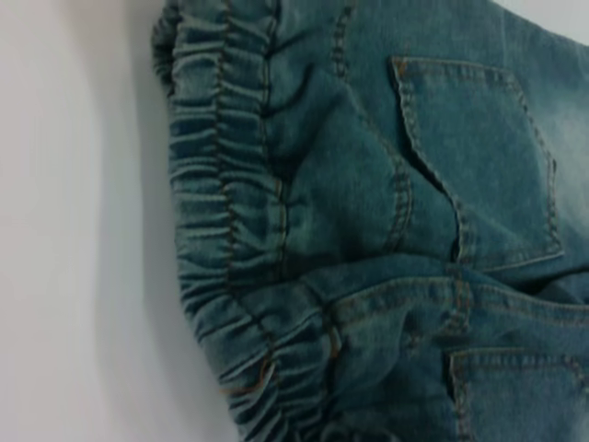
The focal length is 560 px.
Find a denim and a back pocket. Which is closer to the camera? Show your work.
Denim: pixel (379, 158), depth ≈ 22.7 cm
Back pocket: pixel (473, 133), depth ≈ 29.8 cm
Compare the depths: 22.7 < 29.8
Closer: denim
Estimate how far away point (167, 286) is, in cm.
19.2
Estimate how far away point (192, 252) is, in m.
0.189
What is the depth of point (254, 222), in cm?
19.9
